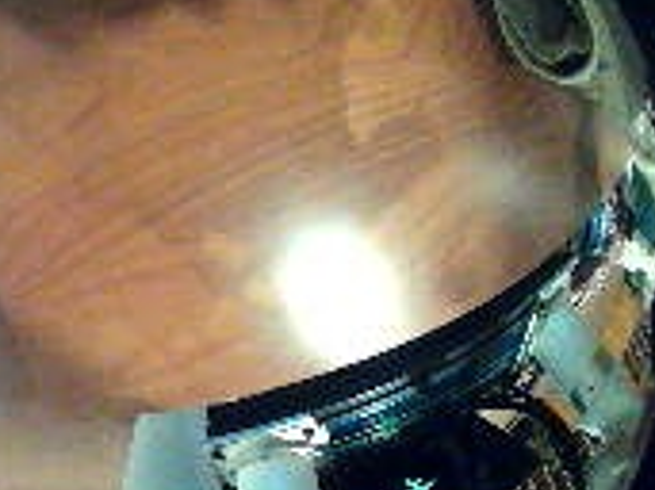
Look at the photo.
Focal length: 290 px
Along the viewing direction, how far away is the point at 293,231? about 0.136 m
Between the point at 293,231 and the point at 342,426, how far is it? about 0.296 m
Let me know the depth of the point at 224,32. about 0.092 m
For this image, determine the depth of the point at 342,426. about 0.329 m
